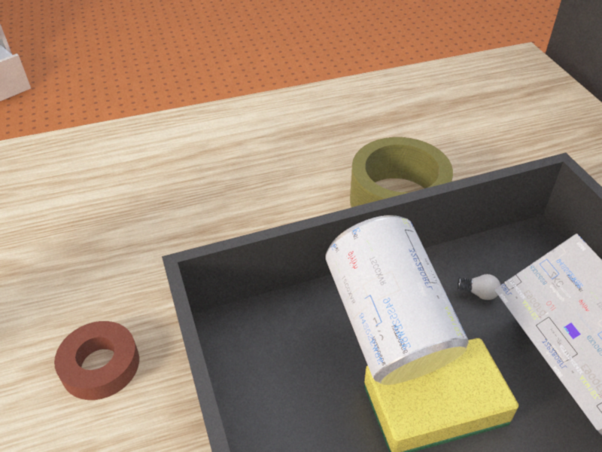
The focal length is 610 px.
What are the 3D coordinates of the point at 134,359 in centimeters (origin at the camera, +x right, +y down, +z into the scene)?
(-14.0, 11.2, 51.5)

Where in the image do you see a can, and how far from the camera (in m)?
(394, 300), 0.432 m

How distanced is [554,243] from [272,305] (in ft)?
0.953

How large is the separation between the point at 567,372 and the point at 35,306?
1.510 feet

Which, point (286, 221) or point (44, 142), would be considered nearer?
point (286, 221)

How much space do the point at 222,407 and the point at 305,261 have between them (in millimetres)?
149

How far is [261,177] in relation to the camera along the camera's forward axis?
27.46 inches

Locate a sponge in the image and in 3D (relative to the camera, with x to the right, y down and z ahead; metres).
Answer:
[443, 402], at (0.107, 0.133, 0.463)

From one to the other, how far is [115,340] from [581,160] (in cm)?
54.7

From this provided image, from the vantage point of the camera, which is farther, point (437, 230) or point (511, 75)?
point (511, 75)

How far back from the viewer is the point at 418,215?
1.888ft

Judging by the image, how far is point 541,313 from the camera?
476mm

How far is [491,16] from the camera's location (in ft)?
8.407

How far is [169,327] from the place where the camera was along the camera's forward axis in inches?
21.84

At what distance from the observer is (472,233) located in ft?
2.049

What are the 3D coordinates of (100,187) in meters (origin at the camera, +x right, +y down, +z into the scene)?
(-0.225, -0.043, 0.688)

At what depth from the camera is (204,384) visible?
16.91 inches

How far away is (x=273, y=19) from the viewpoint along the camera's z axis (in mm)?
2567

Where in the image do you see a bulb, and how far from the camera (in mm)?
[480, 285], 556 mm
